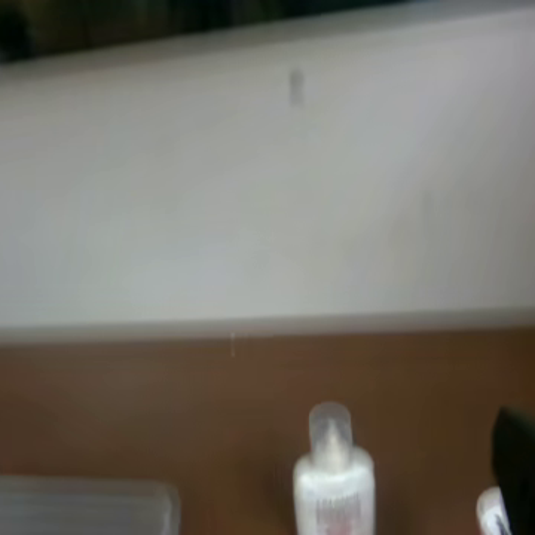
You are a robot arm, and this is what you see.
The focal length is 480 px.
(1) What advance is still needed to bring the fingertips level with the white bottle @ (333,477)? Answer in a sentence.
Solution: Along the tool axis, the white bottle @ (333,477) sits beyond the tool tip by 7.4 in.
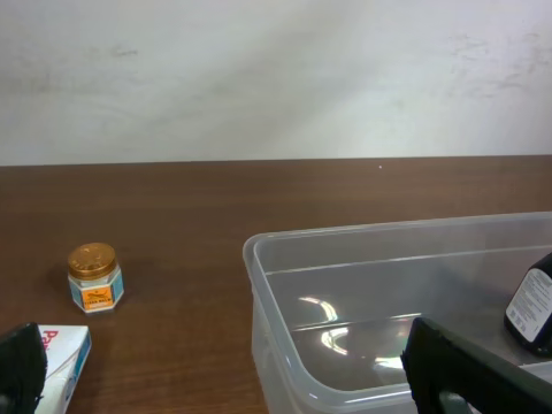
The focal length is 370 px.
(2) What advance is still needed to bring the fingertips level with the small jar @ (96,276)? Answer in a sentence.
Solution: Along the tool axis, the small jar @ (96,276) sits beyond the tool tip by 7.0 in.
